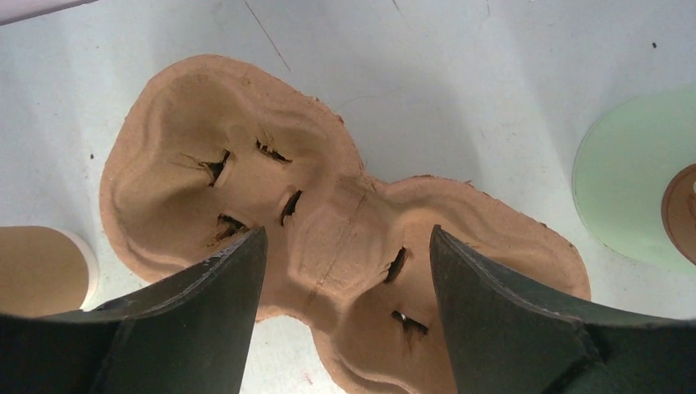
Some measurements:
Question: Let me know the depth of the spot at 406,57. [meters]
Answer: About 0.221 meters from the camera.

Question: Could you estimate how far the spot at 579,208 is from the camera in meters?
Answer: Maybe 0.220 meters.

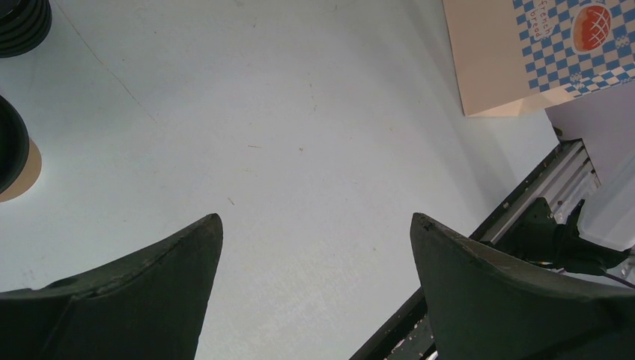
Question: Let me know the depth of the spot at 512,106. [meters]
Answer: About 0.501 meters from the camera.

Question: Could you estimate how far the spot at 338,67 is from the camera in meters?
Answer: Maybe 0.435 meters.

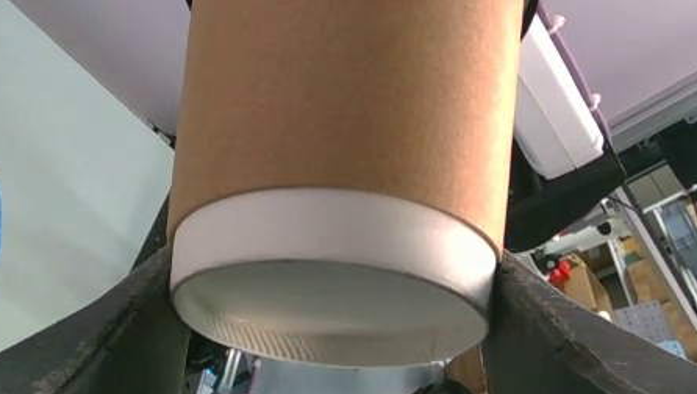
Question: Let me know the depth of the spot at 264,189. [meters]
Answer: About 0.110 meters from the camera.

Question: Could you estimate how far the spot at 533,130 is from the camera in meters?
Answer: Maybe 0.477 meters.

